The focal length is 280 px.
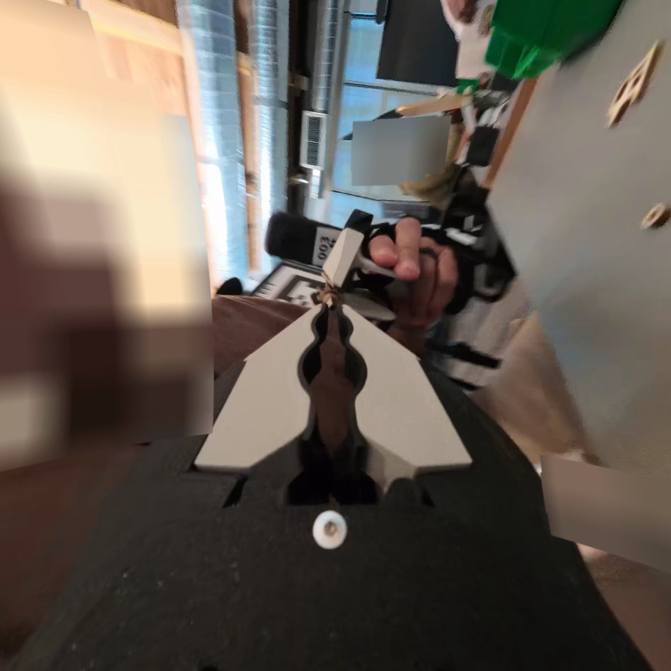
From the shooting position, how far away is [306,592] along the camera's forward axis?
0.139ft

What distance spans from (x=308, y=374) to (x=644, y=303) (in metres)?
0.143

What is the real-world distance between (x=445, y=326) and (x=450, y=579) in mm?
3584

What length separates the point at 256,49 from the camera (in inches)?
105.67

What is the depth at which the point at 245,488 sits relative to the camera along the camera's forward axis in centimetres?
6.0

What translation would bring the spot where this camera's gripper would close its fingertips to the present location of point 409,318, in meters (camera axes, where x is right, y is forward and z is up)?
(0.070, 0.112, 0.001)

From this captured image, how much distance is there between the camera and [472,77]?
88.1cm

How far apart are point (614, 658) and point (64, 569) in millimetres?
307

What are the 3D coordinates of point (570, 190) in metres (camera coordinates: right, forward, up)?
(0.188, 0.224, 0.115)

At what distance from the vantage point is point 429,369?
0.305 feet

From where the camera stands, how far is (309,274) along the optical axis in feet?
2.703

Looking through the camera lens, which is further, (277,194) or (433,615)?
(277,194)

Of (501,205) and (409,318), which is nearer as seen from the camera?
(409,318)

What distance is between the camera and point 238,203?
3.079 metres

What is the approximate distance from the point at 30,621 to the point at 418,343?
39.6 cm

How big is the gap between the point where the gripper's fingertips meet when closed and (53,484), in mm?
282

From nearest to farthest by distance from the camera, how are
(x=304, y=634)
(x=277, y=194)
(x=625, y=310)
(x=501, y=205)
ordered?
(x=304, y=634) < (x=625, y=310) < (x=501, y=205) < (x=277, y=194)

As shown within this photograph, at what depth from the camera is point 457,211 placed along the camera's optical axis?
1.341 metres

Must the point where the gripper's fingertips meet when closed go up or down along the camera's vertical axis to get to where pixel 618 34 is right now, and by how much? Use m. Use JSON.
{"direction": "up", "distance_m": 0.233}

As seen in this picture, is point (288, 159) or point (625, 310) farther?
point (288, 159)

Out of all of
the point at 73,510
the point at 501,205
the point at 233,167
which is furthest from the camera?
the point at 233,167

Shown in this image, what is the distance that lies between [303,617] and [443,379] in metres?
0.066

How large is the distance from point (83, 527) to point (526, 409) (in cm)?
35.7

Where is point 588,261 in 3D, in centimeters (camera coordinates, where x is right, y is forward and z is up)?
(15.1, 16.8, 4.4)

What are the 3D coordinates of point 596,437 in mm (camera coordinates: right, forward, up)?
(111, 120, -44)

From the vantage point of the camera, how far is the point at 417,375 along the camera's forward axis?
8.9 centimetres

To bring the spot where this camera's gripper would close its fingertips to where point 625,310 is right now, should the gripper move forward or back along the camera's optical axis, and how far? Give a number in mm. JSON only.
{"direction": "back", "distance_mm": 25}
